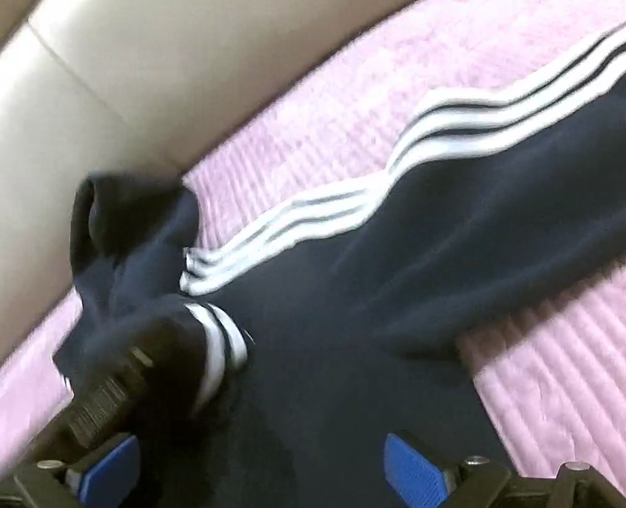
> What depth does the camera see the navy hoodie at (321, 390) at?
Around 25.3 centimetres.
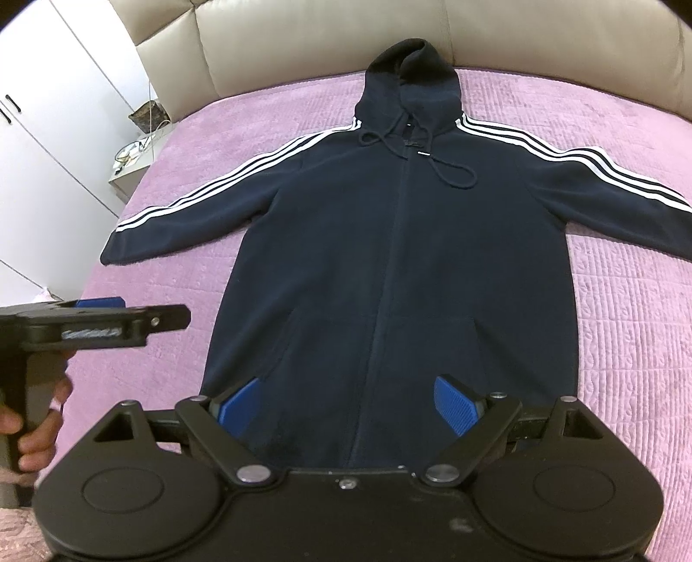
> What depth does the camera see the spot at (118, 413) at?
Around 7.0 centimetres.
